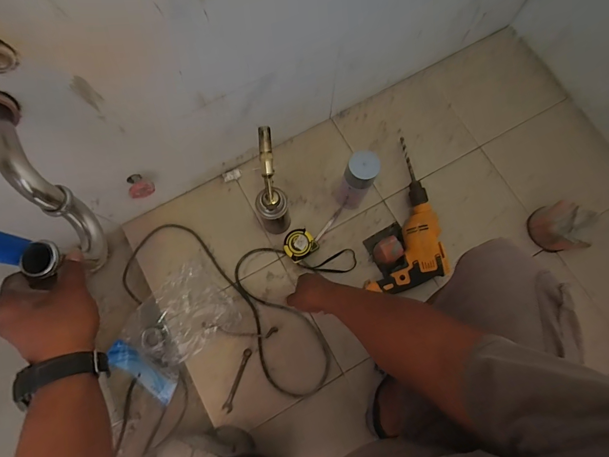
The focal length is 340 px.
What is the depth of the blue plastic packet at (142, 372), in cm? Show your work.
Edge pixels: (110, 347), (174, 393)
Physical size across the view ≈ 17.7 cm
Size in the image = √((174 - 110)² + (393 - 347)²) = 79 px
Depth = focal length × physical size / size in the image = 340 × 17.7 / 79 = 76.2 cm
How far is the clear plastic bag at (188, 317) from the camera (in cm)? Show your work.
Edge pixels: (122, 339), (209, 272)
Physical size across the view ≈ 25.9 cm
Size in the image = √((209 - 122)² + (339 - 272)²) = 110 px
Depth = focal length × physical size / size in the image = 340 × 25.9 / 110 = 80.1 cm
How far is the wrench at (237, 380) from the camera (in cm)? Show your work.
Edge pixels: (248, 348), (225, 413)
Physical size across the view ≈ 15.7 cm
Size in the image = √((248 - 225)² + (413 - 348)²) = 69 px
Depth = focal length × physical size / size in the image = 340 × 15.7 / 69 = 77.4 cm
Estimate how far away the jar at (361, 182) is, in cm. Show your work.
Edge pixels: (371, 151), (342, 206)
Physical size across the view ≈ 14.1 cm
Size in the image = √((371 - 342)² + (206 - 151)²) = 62 px
Depth = focal length × physical size / size in the image = 340 × 14.1 / 62 = 77.3 cm
